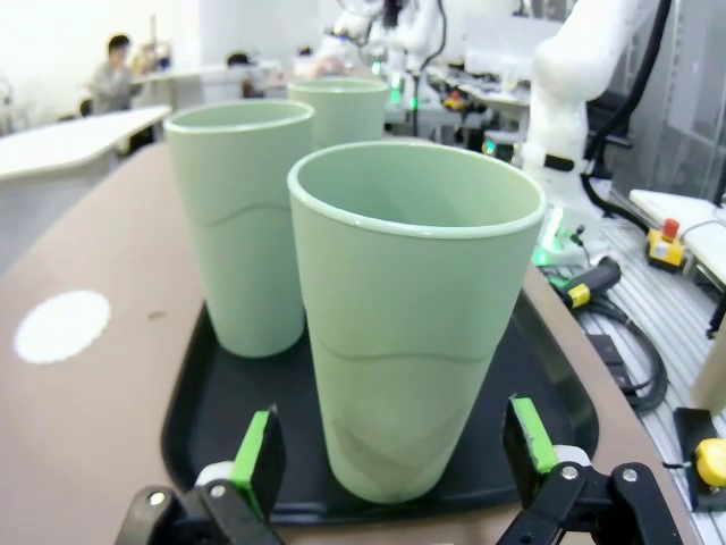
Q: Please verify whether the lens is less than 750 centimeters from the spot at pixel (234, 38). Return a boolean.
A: true
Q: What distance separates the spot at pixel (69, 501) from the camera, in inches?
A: 6.6 inches
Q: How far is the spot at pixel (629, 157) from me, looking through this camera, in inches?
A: 114.8 inches
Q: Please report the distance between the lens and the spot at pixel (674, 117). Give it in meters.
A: 2.368 meters
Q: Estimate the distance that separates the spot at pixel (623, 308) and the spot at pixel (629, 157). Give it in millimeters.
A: 3154 millimeters
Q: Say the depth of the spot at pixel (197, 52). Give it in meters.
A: 2.967 meters
